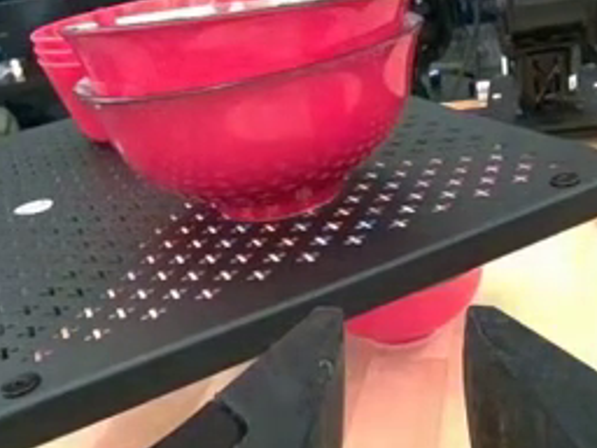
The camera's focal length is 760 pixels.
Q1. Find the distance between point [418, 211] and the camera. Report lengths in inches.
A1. 10 inches.

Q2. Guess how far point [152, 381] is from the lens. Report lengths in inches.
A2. 8 inches.

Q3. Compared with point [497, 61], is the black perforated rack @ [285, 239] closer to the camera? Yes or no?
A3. Yes.

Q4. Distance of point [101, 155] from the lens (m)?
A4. 0.39 meters.

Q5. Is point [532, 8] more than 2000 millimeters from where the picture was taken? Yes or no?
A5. No.

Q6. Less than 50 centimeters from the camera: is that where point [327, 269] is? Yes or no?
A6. Yes.

